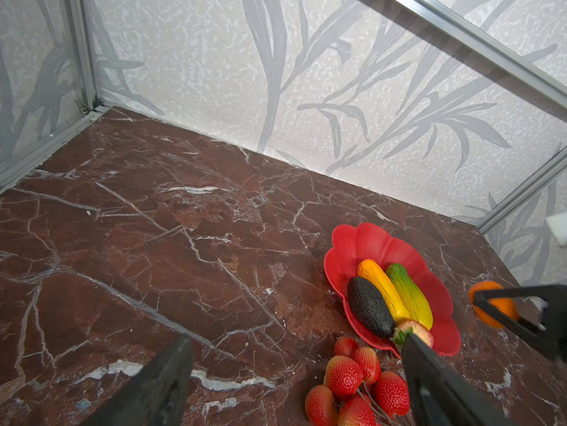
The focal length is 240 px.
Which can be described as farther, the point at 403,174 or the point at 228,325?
the point at 403,174

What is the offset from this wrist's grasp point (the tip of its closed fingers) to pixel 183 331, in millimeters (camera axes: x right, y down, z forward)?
(-125, 83, 205)

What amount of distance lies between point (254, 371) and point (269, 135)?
1.652 feet

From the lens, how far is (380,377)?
277 millimetres

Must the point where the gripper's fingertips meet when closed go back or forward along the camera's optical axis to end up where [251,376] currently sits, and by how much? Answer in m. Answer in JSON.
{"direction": "forward", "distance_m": 0.196}

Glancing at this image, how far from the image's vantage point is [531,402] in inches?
15.48

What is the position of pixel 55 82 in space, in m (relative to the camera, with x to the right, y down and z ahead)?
(-0.438, -0.234, 0.486)

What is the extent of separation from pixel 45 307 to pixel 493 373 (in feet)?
2.20

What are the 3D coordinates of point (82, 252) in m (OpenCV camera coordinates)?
(-0.257, 0.047, 0.322)

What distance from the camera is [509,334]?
0.49 meters

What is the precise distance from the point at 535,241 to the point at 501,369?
18.58 inches

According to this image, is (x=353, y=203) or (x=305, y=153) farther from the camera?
(x=305, y=153)

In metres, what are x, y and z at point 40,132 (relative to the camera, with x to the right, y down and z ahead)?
(-0.460, -0.142, 0.482)

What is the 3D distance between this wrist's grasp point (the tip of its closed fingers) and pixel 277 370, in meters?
0.25

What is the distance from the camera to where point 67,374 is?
0.799 ft

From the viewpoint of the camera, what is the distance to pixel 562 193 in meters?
0.63

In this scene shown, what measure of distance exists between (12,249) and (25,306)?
77 mm

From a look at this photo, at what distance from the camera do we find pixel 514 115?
1.924ft

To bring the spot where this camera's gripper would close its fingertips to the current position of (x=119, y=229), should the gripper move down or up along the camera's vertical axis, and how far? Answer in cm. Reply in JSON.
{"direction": "up", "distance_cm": 2.8}

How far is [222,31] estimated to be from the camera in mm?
495

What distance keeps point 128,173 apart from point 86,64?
26.5 cm

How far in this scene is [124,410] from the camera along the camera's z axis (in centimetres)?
6.4

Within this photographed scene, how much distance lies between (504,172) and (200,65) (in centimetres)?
89.7

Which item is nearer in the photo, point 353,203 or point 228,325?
point 228,325

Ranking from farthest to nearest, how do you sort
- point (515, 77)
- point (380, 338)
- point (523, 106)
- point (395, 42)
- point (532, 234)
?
point (532, 234) → point (523, 106) → point (515, 77) → point (395, 42) → point (380, 338)

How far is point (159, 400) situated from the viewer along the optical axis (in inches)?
3.05

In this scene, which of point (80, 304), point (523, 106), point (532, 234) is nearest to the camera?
point (80, 304)
